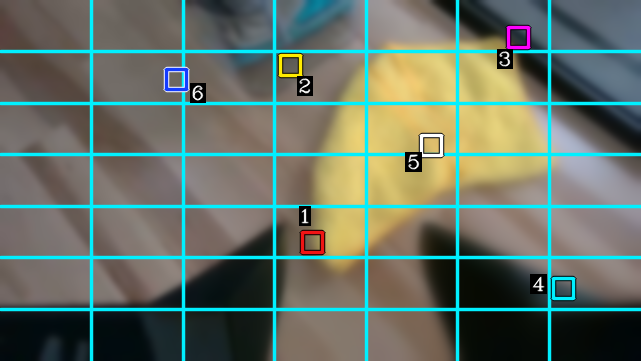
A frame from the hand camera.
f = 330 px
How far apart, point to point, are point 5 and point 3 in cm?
approximately 17.3 cm
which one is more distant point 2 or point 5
point 2
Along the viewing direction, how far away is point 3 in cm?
approximately 33.6 cm
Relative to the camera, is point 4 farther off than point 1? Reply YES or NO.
NO
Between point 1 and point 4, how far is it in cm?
approximately 19.4 cm
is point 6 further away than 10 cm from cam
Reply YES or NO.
YES
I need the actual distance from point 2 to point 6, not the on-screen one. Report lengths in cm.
approximately 11.1 cm
